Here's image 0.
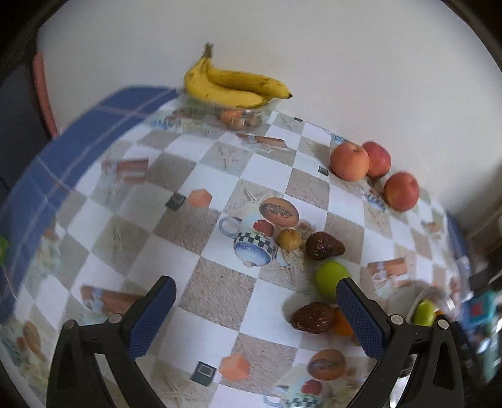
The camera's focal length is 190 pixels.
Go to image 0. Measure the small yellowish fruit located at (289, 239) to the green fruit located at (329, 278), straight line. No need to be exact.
about 6 cm
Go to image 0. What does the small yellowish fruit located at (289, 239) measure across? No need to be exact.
about 3 cm
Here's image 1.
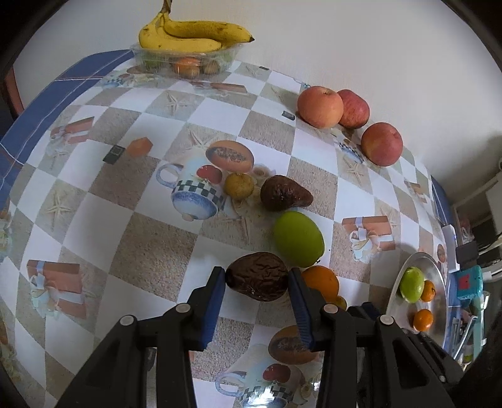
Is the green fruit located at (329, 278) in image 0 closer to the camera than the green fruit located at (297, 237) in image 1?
no
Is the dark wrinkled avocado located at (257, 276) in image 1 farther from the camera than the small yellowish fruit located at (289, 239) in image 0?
no
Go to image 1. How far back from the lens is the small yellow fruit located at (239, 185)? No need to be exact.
about 17 cm
